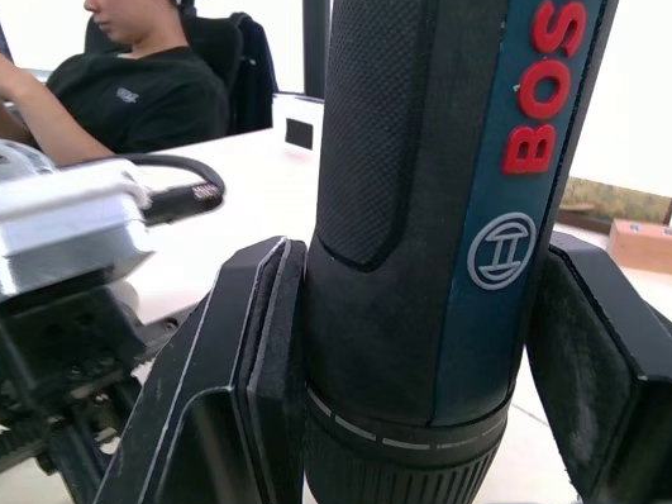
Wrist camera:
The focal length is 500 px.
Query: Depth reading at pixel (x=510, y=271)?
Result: Looking through the camera, pixel (x=510, y=271) is about 7cm away.
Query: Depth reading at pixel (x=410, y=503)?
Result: Looking through the camera, pixel (x=410, y=503) is about 8cm away.
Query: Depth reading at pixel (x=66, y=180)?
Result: Looking through the camera, pixel (x=66, y=180) is about 12cm away.
